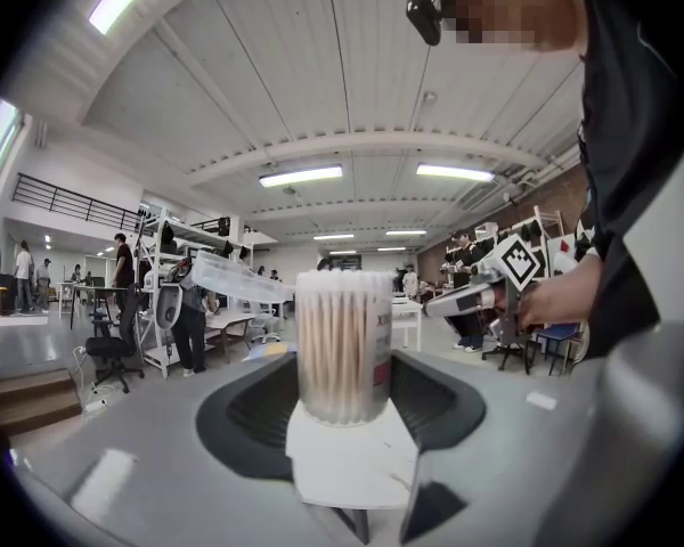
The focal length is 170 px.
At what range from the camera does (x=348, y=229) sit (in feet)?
15.985

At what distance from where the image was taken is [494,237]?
2.498m

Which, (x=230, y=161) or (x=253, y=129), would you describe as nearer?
(x=253, y=129)

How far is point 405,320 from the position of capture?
2199mm

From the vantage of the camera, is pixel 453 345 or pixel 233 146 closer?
pixel 233 146

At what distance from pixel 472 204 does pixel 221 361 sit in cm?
527.0

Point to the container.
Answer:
(343,345)

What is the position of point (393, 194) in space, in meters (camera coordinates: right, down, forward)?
(1.090, -1.655, 3.312)

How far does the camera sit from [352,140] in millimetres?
1719

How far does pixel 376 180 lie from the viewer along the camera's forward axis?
2824 mm

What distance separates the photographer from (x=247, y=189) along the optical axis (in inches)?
111.89

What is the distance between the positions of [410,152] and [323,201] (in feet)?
6.878

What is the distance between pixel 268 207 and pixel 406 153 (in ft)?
10.373

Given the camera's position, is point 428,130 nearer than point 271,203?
Yes

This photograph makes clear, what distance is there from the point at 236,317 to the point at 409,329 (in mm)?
3310

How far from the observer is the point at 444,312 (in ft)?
0.784

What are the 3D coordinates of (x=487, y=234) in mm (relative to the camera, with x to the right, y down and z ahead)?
(2875, -761, 2760)

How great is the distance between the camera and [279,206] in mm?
3751
